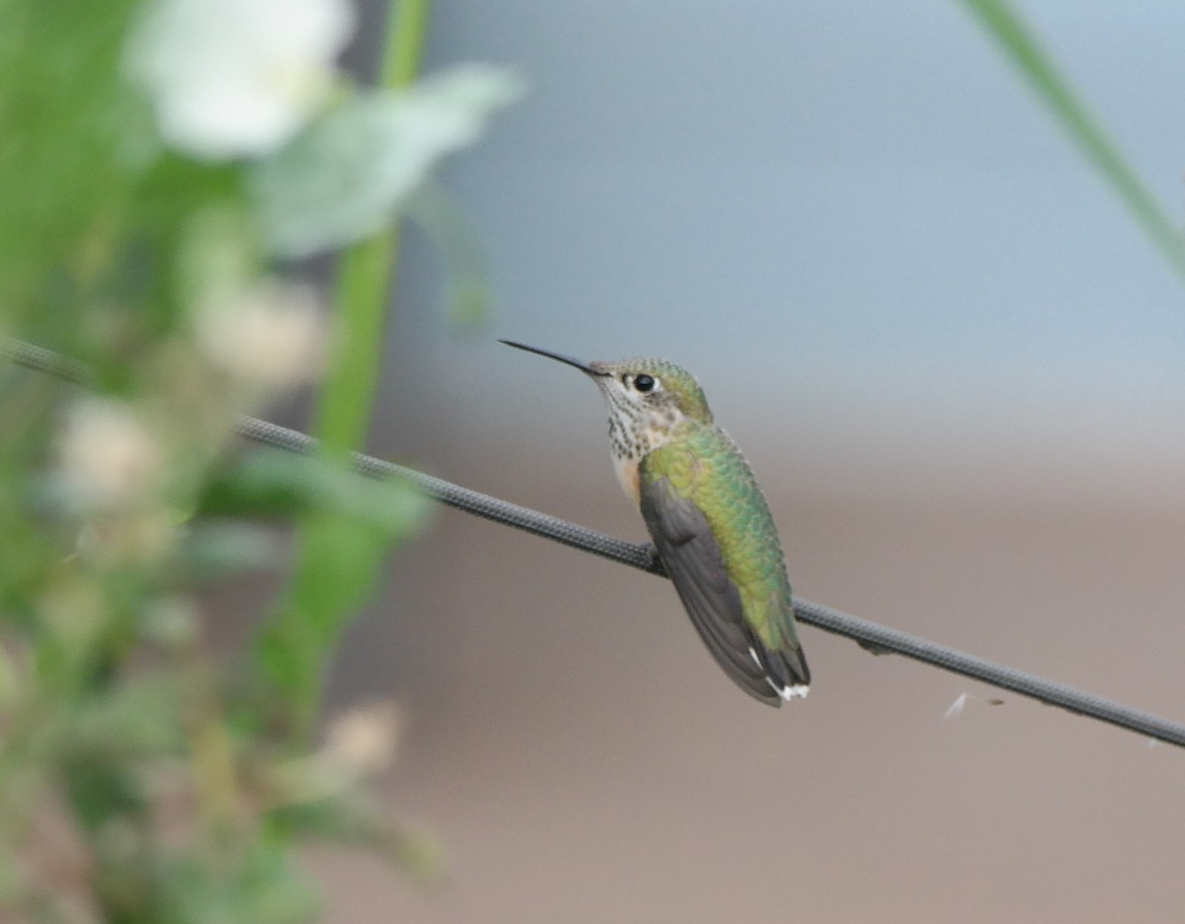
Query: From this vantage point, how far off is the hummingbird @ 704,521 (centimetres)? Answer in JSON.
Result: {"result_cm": 44.3}
